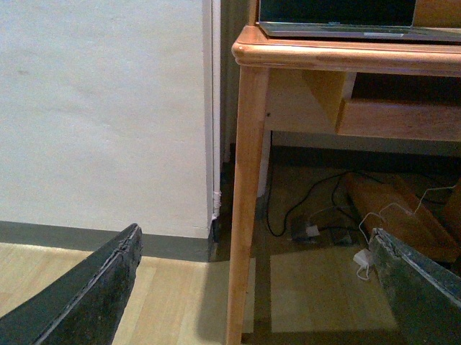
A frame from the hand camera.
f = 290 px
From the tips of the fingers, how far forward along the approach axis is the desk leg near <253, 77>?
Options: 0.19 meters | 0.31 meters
0.31 meters

